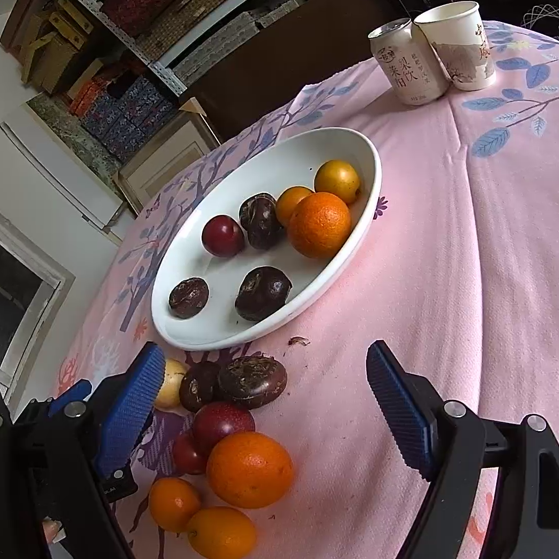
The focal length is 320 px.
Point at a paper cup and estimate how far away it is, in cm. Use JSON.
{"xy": [453, 28], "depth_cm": 18.5}
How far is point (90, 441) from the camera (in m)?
0.061
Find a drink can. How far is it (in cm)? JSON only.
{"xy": [399, 46], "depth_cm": 23.6}
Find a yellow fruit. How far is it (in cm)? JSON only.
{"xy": [337, 178], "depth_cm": 22.9}
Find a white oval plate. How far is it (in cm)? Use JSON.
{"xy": [294, 159], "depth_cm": 34.2}
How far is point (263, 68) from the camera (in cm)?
98.7
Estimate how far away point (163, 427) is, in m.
0.235
